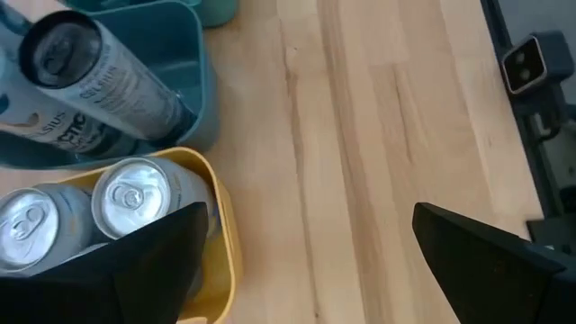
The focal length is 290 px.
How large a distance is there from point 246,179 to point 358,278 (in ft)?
0.495

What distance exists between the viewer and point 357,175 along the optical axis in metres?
0.302

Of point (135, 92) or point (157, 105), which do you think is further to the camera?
point (157, 105)

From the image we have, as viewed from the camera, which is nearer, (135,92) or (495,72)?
(135,92)

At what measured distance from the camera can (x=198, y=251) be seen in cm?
9.6

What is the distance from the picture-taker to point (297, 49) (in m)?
0.339

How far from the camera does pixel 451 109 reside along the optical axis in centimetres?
30.8

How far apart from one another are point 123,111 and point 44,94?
58 millimetres

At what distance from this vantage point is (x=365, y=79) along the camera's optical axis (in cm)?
32.3

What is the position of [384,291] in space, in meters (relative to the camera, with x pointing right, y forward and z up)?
(0.090, 0.277, -0.121)

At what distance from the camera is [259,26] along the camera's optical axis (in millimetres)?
351

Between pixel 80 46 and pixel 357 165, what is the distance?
0.814 feet

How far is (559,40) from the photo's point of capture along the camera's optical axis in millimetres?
259

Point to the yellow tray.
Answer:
(220, 224)

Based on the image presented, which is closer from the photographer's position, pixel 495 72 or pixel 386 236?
pixel 386 236

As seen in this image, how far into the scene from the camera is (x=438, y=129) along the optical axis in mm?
304

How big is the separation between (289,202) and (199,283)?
119mm

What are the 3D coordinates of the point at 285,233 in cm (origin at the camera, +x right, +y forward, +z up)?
(-0.5, 29.7, -7.0)
